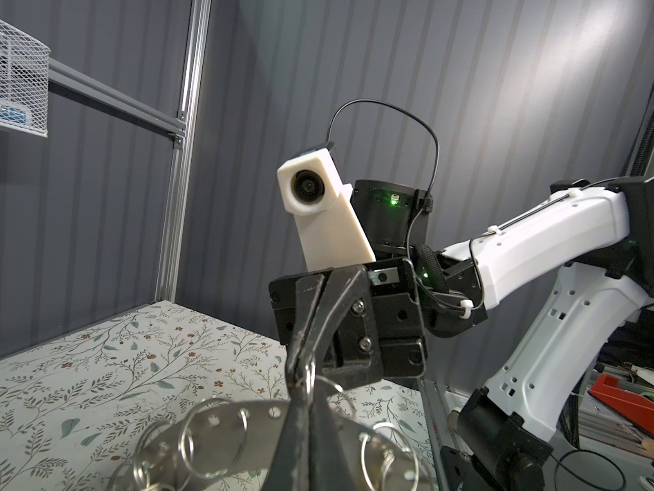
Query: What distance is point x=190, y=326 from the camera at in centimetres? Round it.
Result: The scene depth at point x=190, y=326 is 65 centimetres.
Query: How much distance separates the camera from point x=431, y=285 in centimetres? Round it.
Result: In this image, the depth of point x=431, y=285 is roughly 26 centimetres.
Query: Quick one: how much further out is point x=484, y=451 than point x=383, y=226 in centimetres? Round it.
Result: The depth gap between point x=383, y=226 and the farther point x=484, y=451 is 10 centimetres.
